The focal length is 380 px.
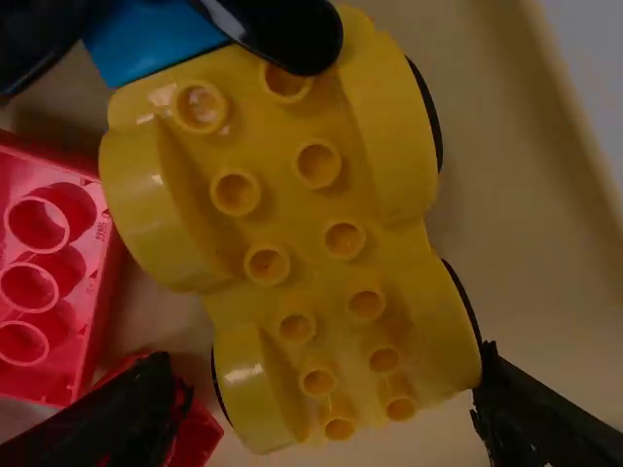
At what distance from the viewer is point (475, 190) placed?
0.332 feet

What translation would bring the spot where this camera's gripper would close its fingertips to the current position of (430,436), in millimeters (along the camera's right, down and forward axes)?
(39, 36, 38)

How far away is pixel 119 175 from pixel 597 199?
11.4cm

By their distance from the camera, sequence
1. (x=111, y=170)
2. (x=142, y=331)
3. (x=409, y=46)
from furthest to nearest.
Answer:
(x=142, y=331) → (x=409, y=46) → (x=111, y=170)

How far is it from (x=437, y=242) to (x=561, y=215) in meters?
0.035

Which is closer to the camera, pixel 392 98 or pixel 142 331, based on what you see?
pixel 392 98

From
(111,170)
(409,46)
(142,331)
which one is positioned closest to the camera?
(111,170)

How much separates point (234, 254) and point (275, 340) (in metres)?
0.021

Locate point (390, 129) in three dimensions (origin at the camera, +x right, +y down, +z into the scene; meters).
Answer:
(0.012, -0.019, 0.066)

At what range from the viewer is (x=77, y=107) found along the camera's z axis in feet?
0.283

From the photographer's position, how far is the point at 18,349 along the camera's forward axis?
96 millimetres

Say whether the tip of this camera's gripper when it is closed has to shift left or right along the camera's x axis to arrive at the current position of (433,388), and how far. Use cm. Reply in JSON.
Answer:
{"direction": "right", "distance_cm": 2.5}

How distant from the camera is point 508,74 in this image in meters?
0.091

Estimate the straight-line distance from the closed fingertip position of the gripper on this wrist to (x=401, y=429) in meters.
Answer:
0.056

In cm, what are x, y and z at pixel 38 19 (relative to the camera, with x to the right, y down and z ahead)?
(-4.6, -3.5, 6.1)

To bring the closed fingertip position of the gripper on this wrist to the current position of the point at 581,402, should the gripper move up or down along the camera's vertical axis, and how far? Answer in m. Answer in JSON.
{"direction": "down", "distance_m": 0.024}

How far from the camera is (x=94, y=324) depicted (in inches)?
3.68

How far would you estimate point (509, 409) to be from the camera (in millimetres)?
77

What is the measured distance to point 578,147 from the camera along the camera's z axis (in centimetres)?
9.6

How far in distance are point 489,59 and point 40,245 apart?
0.113 meters

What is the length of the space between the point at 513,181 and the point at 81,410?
10.9cm

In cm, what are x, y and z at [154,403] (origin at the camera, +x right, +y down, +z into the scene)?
(-3.7, 3.7, 8.4)

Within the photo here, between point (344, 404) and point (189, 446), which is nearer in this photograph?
point (344, 404)

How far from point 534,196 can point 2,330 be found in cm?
14.1

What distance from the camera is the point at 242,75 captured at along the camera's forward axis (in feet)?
0.217

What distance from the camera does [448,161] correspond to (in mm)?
98

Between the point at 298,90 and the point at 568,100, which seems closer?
the point at 298,90
